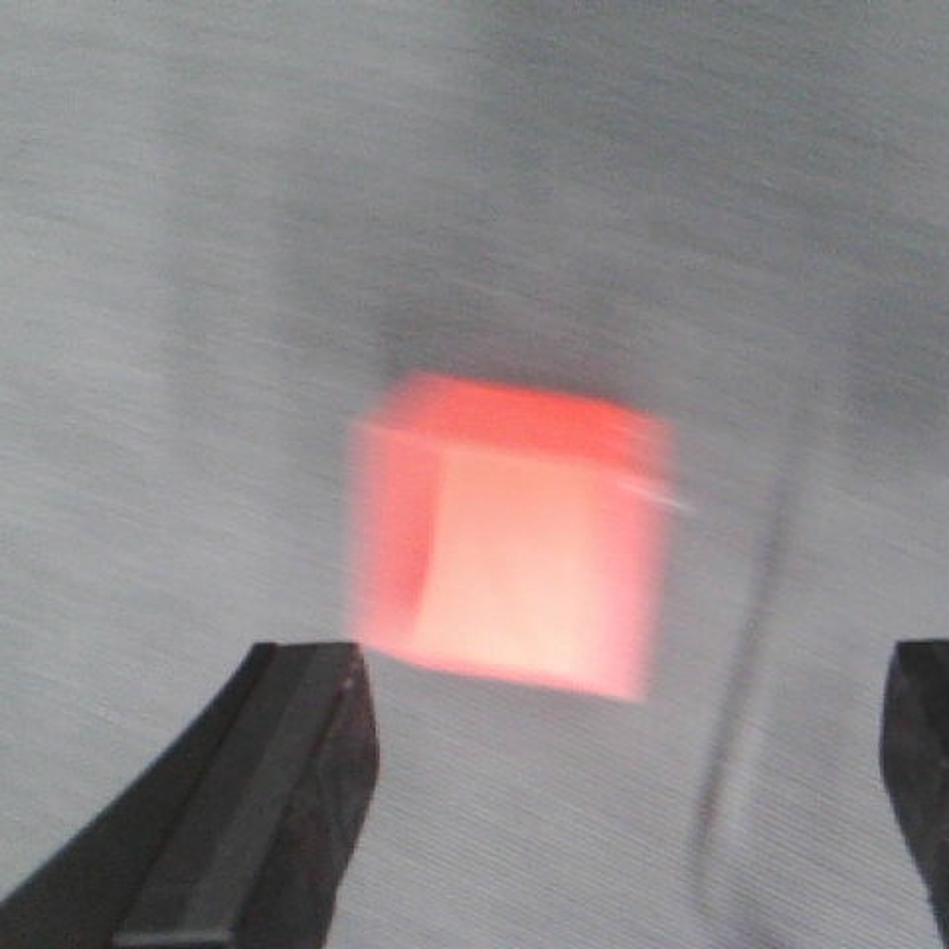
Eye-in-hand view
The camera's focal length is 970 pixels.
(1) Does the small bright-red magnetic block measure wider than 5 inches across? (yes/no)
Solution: no
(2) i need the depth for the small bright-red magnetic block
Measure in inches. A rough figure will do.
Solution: approx. 6 inches
